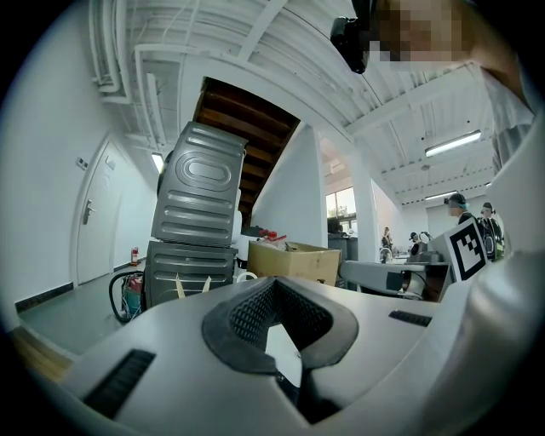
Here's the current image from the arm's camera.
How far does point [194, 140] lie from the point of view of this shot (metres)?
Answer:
0.723
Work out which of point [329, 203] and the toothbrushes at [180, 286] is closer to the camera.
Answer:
toothbrushes at [180, 286]
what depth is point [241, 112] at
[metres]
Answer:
1.323
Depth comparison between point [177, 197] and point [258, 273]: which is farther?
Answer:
point [258, 273]
